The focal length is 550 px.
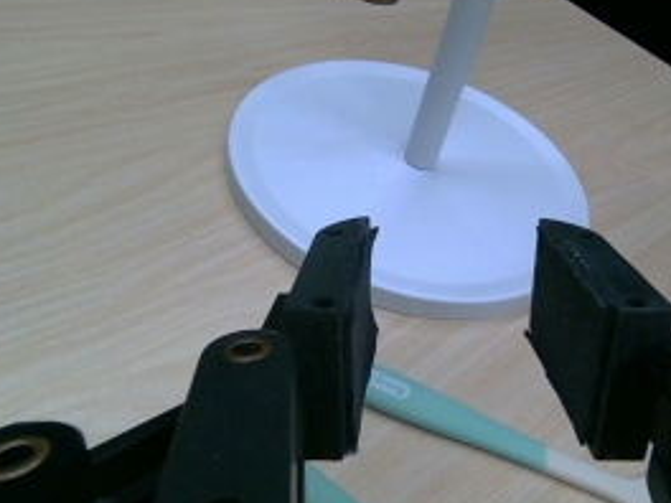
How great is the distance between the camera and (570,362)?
0.284 ft

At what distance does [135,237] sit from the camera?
0.845 ft

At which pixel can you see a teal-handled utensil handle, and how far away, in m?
[456, 425], 0.209 m

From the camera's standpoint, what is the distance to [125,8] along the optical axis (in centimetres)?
39.1

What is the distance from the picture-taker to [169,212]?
0.889 feet

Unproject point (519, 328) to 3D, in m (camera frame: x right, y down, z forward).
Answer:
(0.089, 0.037, 0.256)

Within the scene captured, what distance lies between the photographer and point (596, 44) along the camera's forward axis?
0.525 m

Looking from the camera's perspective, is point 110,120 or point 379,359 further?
point 110,120

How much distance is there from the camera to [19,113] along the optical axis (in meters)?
0.301

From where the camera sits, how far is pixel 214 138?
0.314 metres

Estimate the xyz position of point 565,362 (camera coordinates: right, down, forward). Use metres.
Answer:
(0.039, 0.019, 0.089)

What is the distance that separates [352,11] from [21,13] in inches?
8.97

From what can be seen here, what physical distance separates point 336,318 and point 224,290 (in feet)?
0.567

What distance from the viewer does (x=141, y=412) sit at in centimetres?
20.3

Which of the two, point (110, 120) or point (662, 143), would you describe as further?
point (662, 143)

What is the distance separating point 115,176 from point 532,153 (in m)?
0.239

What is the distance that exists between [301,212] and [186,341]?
0.267 ft

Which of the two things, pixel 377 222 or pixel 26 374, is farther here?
pixel 377 222
